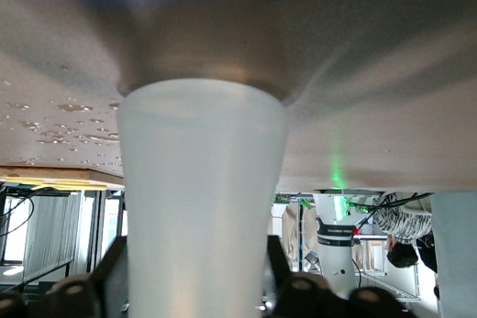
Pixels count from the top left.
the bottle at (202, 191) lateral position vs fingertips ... 0.2 inches to the right.
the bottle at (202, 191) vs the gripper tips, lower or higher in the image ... Higher.
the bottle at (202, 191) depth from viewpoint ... 4.2 inches.
